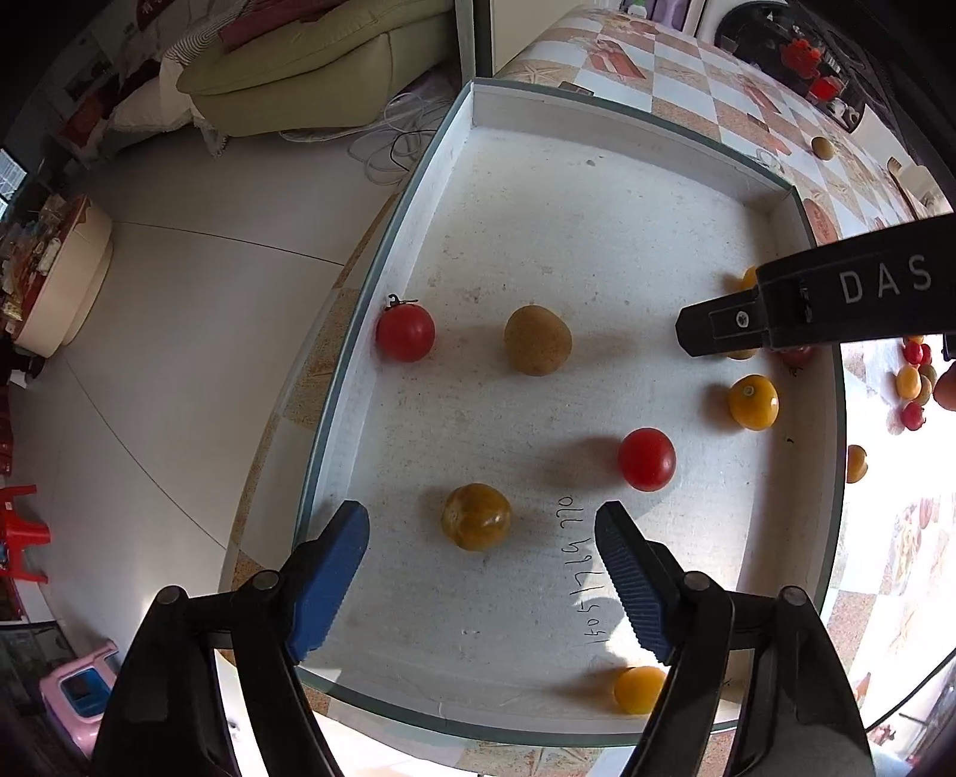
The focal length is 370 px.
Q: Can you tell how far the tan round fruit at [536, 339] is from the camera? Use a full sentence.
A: The distance between the lens and the tan round fruit at [536, 339] is 4.8in.
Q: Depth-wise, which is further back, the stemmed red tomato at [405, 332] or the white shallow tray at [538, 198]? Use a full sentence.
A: From the camera's viewpoint, the farther of the stemmed red tomato at [405, 332] and the white shallow tray at [538, 198] is the white shallow tray.
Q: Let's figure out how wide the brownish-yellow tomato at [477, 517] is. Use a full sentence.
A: The real-world width of the brownish-yellow tomato at [477, 517] is close to 0.9in.
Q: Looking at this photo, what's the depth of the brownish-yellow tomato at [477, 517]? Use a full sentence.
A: Seen from the camera, the brownish-yellow tomato at [477, 517] lies at a depth of 4.5in.
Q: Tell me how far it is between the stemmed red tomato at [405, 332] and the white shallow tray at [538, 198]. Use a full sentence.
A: In the real scene, the stemmed red tomato at [405, 332] and the white shallow tray at [538, 198] are separated by 4.0in, point to point.
